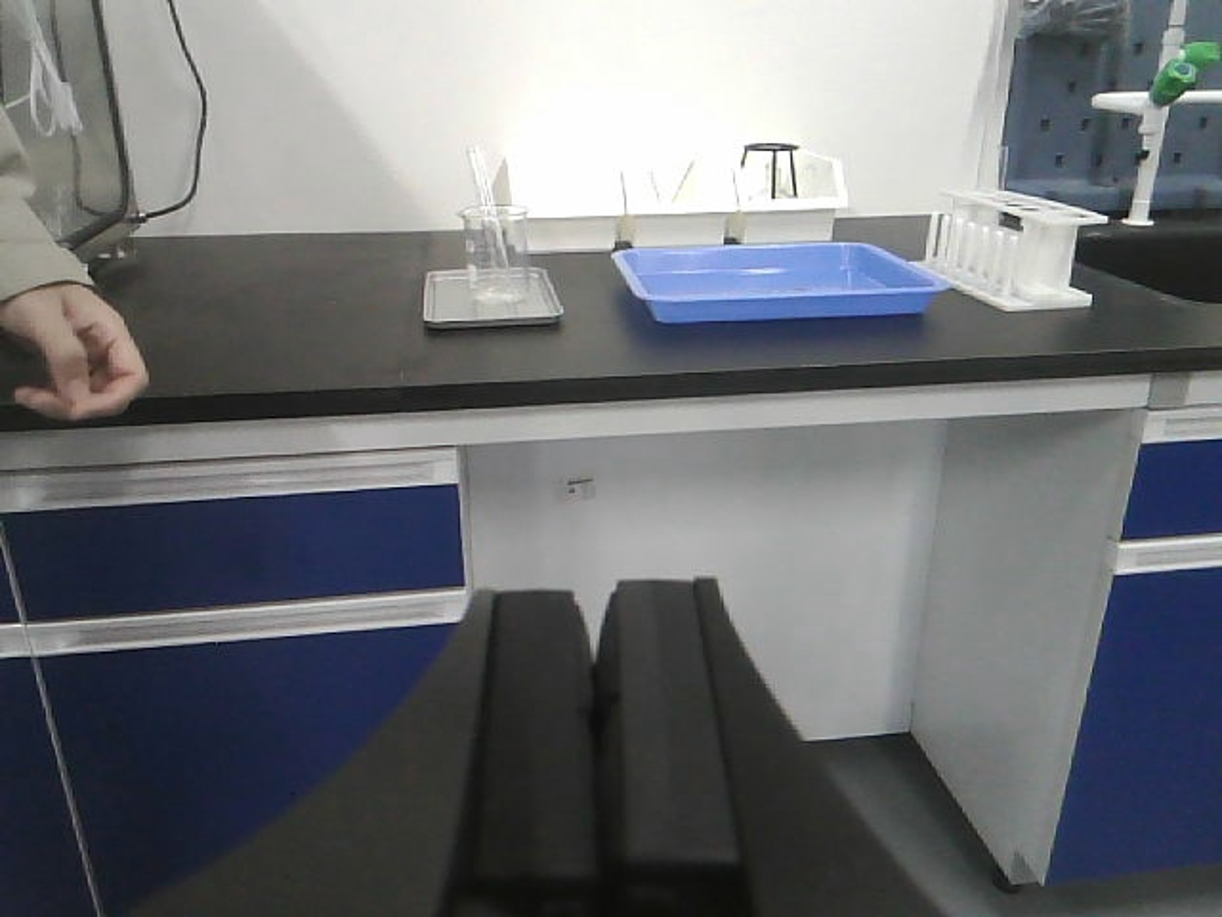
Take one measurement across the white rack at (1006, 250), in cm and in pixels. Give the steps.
Real size ~ 17.4 cm
Edges: (929, 236), (1072, 263)
Size in pixels = sqrt((1072 - 929)**2 + (263 - 236)**2) = 146 px
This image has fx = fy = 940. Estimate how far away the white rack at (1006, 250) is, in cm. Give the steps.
Distance from the camera = focal length * real size / size in pixels = 940 * 17.4 / 146 = 112.0 cm
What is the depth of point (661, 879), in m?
0.071
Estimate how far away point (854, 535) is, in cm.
134.4
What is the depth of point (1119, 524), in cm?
96.4
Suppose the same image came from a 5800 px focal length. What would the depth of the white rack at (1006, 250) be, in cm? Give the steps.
Distance from the camera = focal length * real size / size in pixels = 5800 * 17.4 / 146 = 691.2 cm
